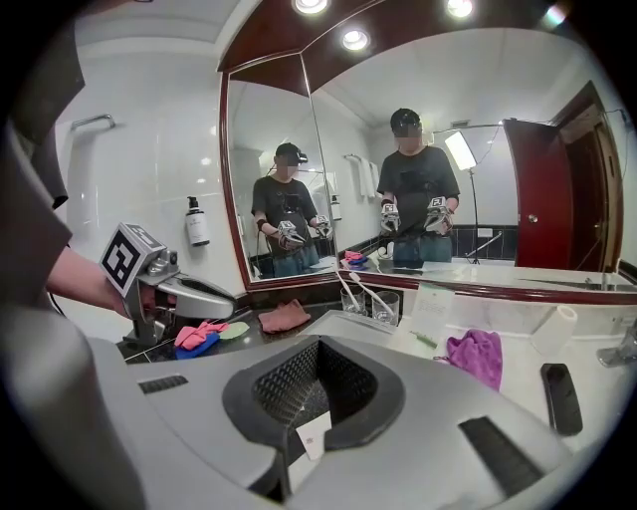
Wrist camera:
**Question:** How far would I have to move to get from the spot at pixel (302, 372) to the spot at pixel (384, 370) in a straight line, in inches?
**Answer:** 2.0 inches.

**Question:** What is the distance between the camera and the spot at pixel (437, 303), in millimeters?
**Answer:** 291 millimeters.

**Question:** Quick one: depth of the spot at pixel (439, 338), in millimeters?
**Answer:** 271 millimeters.

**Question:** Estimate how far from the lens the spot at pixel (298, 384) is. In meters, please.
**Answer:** 0.079 meters.

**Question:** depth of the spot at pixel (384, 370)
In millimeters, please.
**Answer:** 61 millimeters.

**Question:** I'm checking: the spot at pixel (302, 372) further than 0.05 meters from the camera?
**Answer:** Yes.

